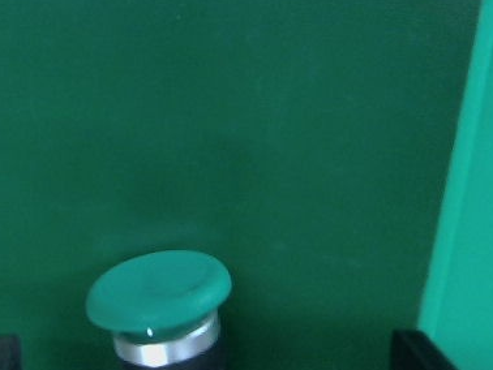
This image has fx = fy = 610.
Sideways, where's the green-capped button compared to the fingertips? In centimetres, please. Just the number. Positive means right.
-1.3
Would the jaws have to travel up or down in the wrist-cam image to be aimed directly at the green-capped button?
up
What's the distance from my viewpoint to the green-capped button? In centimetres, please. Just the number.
15.8
